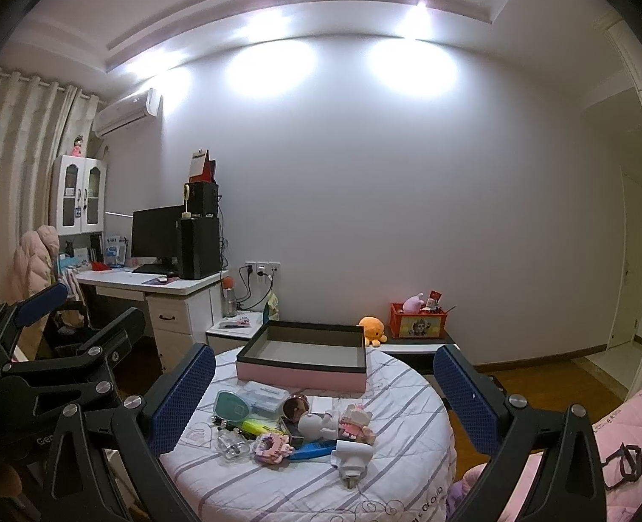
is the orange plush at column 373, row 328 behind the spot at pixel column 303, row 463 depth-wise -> Yes.
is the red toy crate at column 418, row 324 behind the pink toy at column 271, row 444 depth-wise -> Yes.
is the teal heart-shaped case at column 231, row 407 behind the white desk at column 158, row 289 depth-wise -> No.
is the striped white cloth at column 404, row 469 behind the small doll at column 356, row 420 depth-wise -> No.
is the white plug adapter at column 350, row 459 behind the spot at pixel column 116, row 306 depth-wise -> No.
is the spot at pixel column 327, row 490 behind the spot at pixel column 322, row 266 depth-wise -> No.
